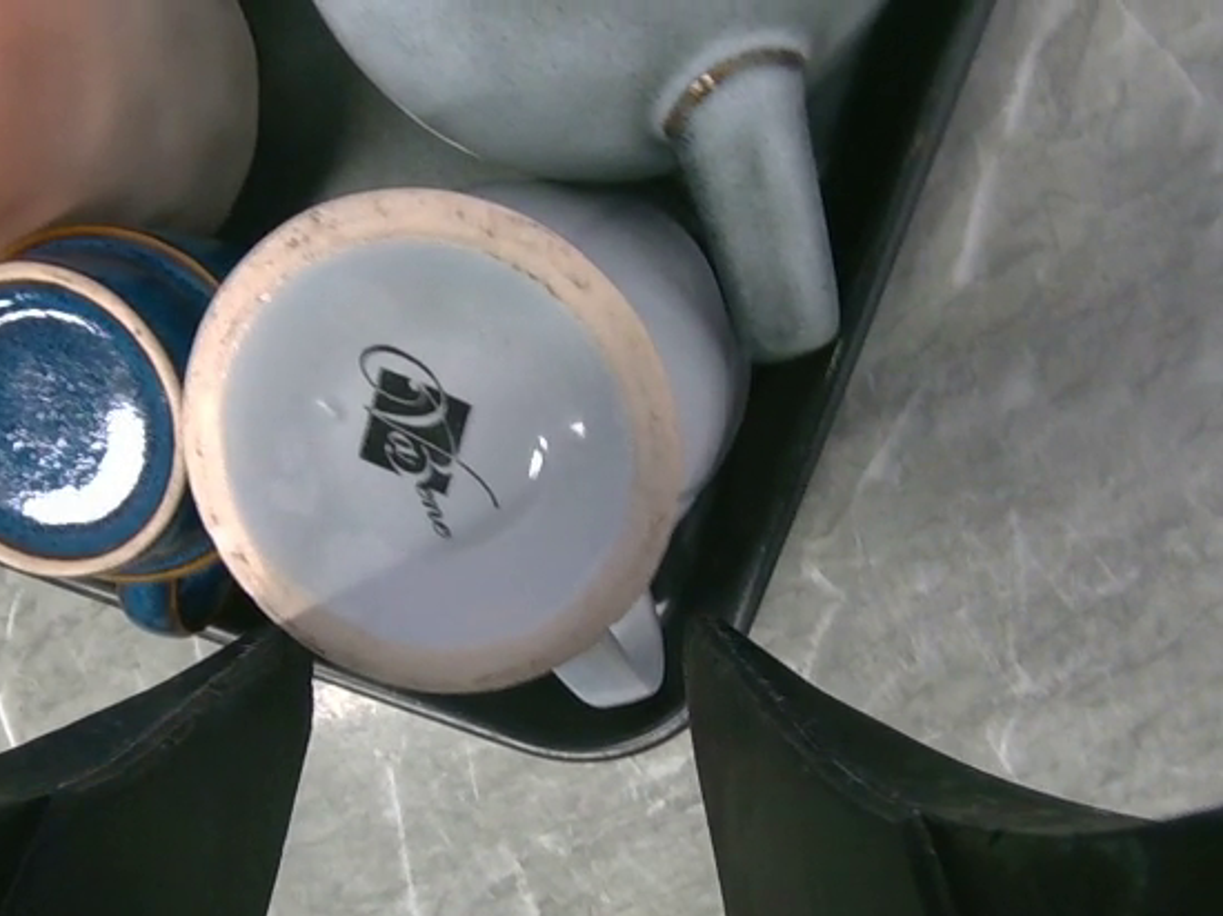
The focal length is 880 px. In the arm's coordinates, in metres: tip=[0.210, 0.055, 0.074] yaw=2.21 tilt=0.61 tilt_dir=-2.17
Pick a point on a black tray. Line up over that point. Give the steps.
Black tray: pixel (883, 112)
Spot straight below the gripper: (497, 637)
Error right in the image ≈ 0.060 m
Error up in the image ≈ 0.087 m
Image right, in the arm's axes = (cos(yaw), sin(yaw)) = (cos(2.21), sin(2.21)) = (-0.597, 0.803)
Image up, in the arm's axes = (-sin(yaw), cos(yaw)) = (-0.803, -0.597)
Move = error right × image right + error up × image up = 0.060 × (-0.597, 0.803) + 0.087 × (-0.803, -0.597) = (-0.106, -0.004) m
New position = tip + move = (0.210, 0.055) + (-0.106, -0.004) = (0.104, 0.051) m
Length of the move = √((-0.106)² + (-0.004)²) = 0.106 m
Lined up already (within 0.02 m)? 0.106 ≥ 0.02, so no
